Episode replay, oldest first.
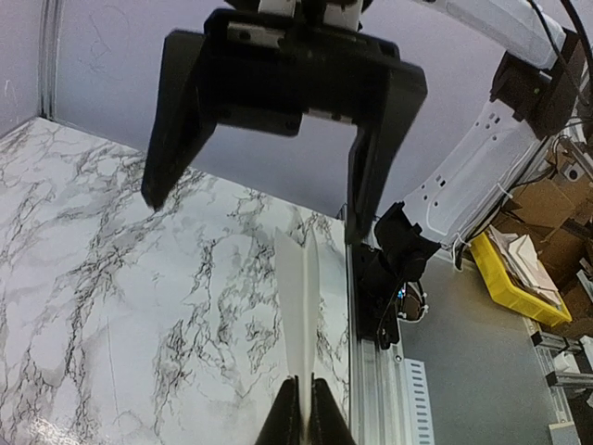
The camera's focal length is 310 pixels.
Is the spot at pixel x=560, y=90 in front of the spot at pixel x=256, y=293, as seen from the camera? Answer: Yes.
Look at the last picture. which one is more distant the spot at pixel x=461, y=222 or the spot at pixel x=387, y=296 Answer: The spot at pixel x=387, y=296.
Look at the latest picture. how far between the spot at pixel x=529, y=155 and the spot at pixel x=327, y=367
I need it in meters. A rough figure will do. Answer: Around 0.56 m.
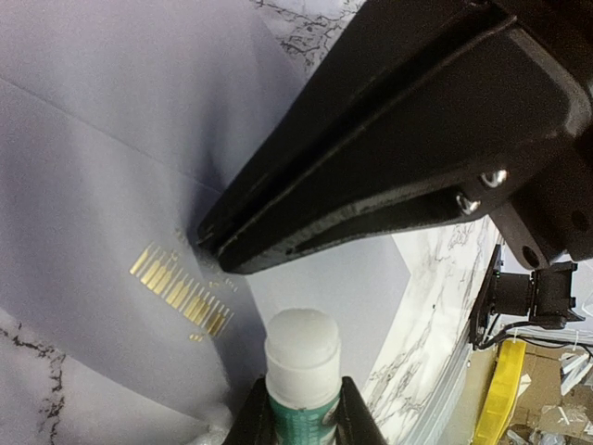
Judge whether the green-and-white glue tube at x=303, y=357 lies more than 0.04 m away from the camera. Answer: Yes.
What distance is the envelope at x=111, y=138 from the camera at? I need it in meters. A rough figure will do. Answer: Around 0.06 m.
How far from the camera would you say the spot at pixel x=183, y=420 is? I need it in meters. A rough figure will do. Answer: Around 0.07 m.
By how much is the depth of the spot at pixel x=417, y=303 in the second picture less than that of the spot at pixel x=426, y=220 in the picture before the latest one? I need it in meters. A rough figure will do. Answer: 0.19 m.
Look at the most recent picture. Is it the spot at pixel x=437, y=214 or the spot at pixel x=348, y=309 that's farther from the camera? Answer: The spot at pixel x=348, y=309.
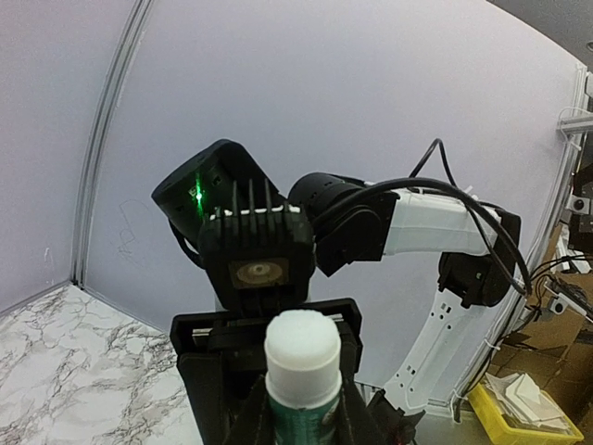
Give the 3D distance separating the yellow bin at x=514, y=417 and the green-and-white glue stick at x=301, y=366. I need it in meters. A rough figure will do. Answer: Around 0.78 m.
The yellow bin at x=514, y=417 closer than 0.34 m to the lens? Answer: No.
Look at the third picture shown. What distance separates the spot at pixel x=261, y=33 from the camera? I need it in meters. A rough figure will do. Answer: Around 0.55 m.
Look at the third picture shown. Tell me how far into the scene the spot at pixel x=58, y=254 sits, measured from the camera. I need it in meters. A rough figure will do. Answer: Around 0.59 m.
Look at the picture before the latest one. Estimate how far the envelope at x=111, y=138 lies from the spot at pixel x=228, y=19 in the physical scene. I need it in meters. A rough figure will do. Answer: Around 0.05 m.
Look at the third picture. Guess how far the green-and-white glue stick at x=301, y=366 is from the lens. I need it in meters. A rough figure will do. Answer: Around 0.06 m.
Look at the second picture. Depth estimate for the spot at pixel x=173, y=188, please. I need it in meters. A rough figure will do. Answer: Around 0.07 m.
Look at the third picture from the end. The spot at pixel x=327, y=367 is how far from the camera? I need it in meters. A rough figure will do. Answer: Around 0.36 m.
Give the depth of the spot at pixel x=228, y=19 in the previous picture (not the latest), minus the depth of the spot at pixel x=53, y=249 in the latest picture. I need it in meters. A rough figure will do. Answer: -0.49 m.
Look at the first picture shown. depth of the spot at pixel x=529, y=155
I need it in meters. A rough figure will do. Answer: Around 0.52 m.
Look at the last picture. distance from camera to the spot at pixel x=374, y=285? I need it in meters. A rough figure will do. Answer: Around 0.62 m.
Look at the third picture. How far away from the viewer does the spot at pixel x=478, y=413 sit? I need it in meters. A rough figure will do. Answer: Around 0.60 m.
